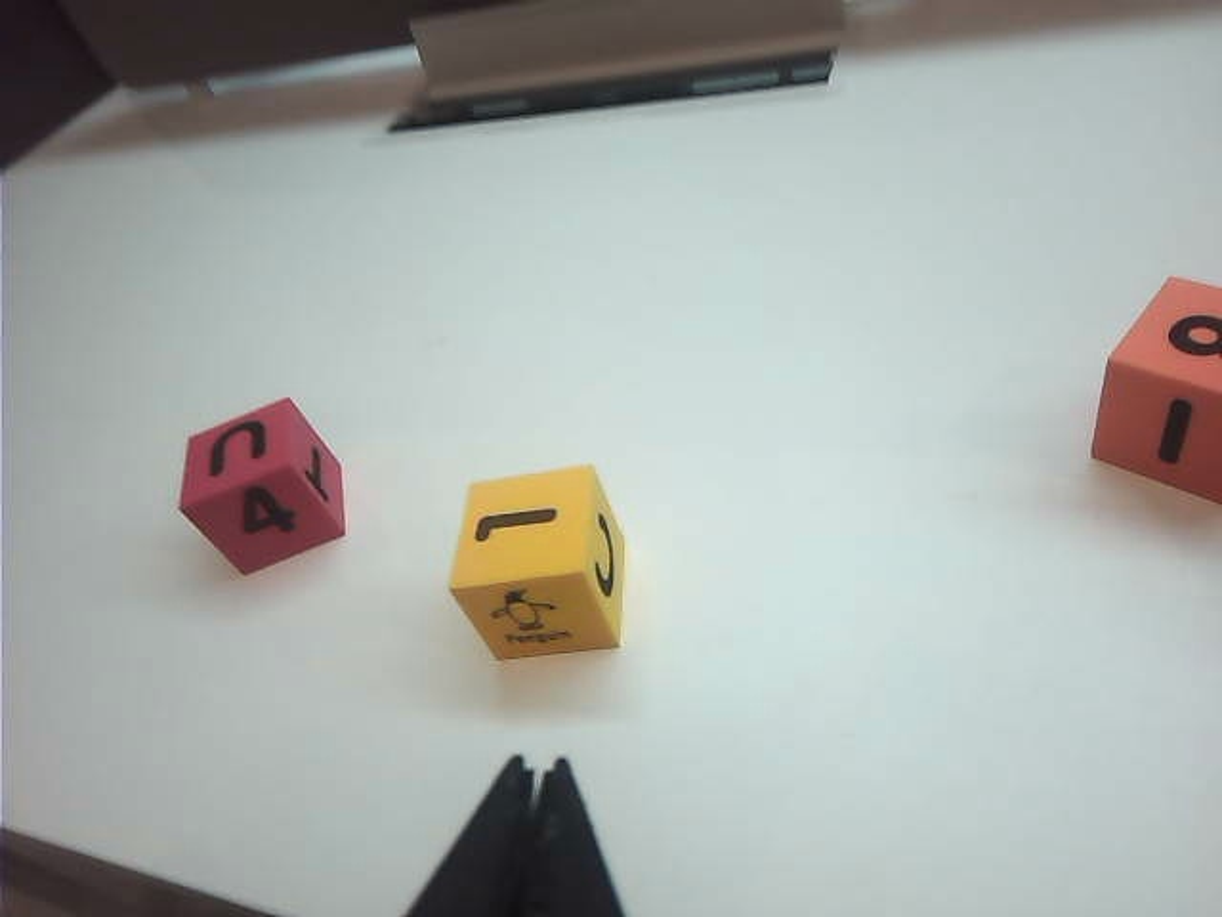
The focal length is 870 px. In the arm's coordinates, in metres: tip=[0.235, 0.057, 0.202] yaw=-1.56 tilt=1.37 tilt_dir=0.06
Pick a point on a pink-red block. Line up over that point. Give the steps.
Pink-red block: pixel (264, 484)
Where the gripper would land: below the image
Error right in the image ≈ -0.189 m
Error up in the image ≈ 0.219 m
Image right, in the arm's axes = (cos(yaw), sin(yaw)) = (cos(-1.56), sin(-1.56)) = (0.011, -1.000)
Image up, in the arm's axes = (-sin(yaw), cos(yaw)) = (1.000, 0.011)
Move = error right × image right + error up × image up = -0.189 × (0.011, -1.000) + 0.219 × (1.000, 0.011) = (0.217, 0.191) m
Target = tip + move = (0.235, 0.057) + (0.217, 0.191) = (0.452, 0.248) m
Distance to move = √(0.217² + 0.191²) = 0.289 m
Lined up before moving (within 0.02 m)? 0.289 ≥ 0.02, so no
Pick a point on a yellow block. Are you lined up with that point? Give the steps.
Yellow block: pixel (539, 562)
Where the gripper would land: below the image
Error right in the image ≈ -0.056 m
Error up in the image ≈ 0.150 m
Image right, in the arm's axes = (cos(yaw), sin(yaw)) = (cos(-1.56), sin(-1.56)) = (0.011, -1.000)
Image up, in the arm's axes = (-sin(yaw), cos(yaw)) = (1.000, 0.011)
Move = error right × image right + error up × image up = -0.056 × (0.011, -1.000) + 0.150 × (1.000, 0.011) = (0.149, 0.058) m
Target = tip + move = (0.235, 0.057) + (0.149, 0.058) = (0.384, 0.115) m
Distance to move = √(0.149² + 0.058²) = 0.160 m
Lined up (within 0.02 m)? 0.160 ≥ 0.02, so no
